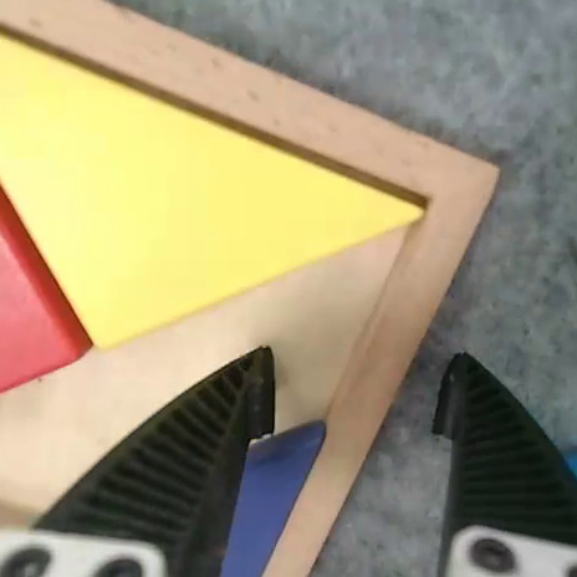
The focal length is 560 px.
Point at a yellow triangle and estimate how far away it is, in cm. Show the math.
Location: (158, 210)
Endpoints: (78, 315), (166, 103)
Apparent span = sqrt((166 - 78)^2 + (315 - 103)^2) = 230 px
True span: about 4.7 cm
Distance = focal length * true span / apparent span = 560 * 4.7 / 230 = 11.4 cm
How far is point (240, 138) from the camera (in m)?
0.11
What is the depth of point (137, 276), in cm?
11.5
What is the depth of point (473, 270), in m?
0.12
